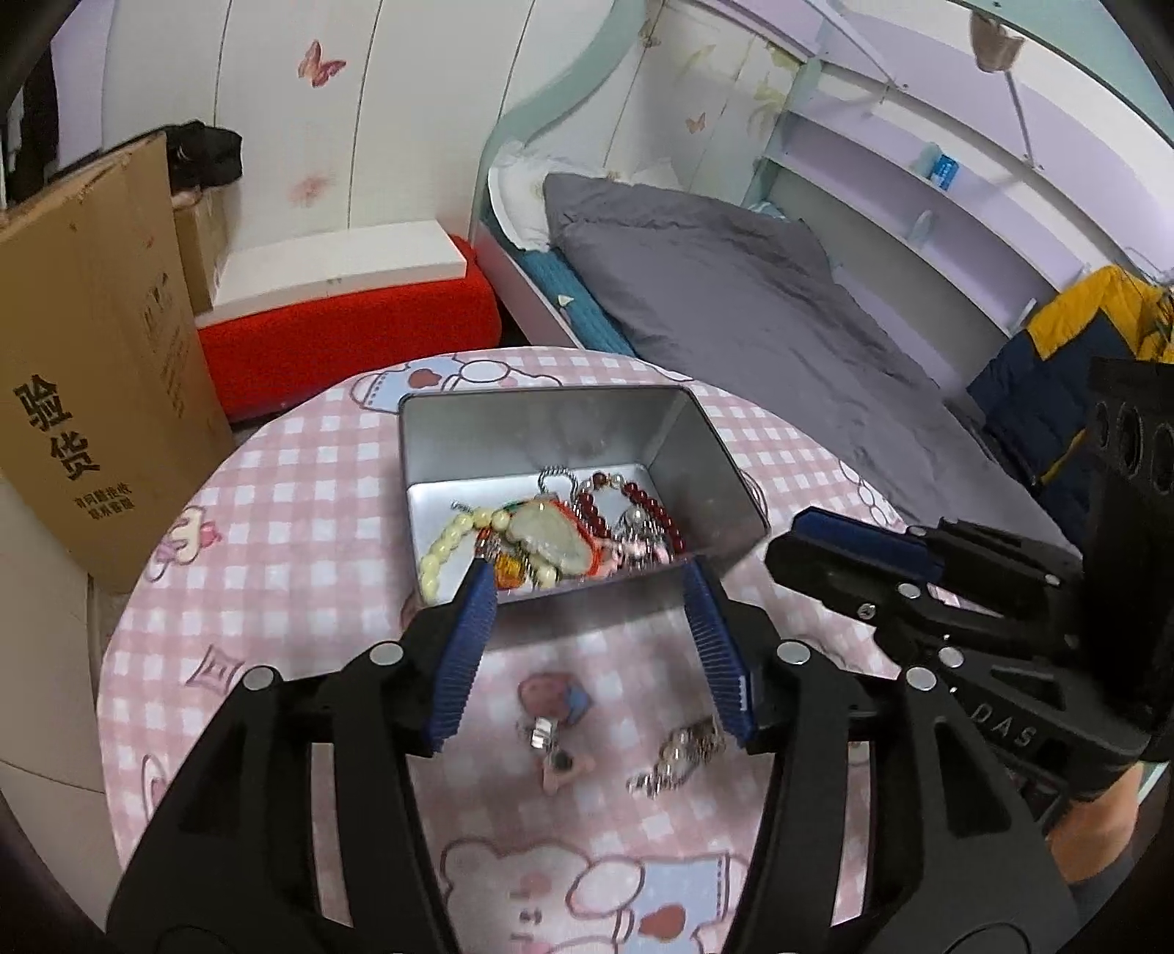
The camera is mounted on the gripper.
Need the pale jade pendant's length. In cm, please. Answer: 4.3
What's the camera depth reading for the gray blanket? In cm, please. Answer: 95.4
